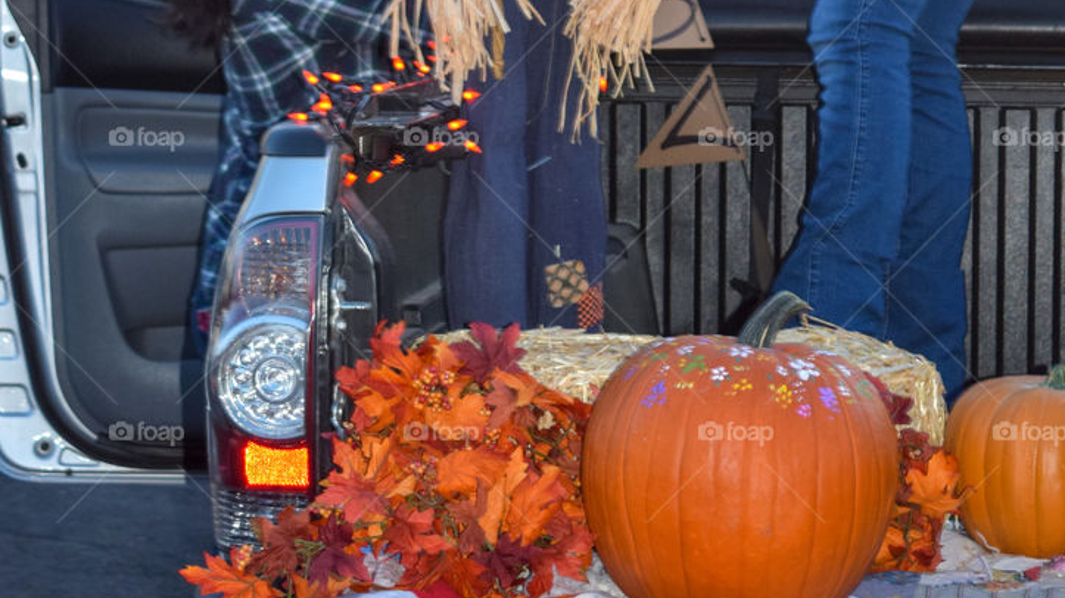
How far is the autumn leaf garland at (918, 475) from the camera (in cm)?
290.8
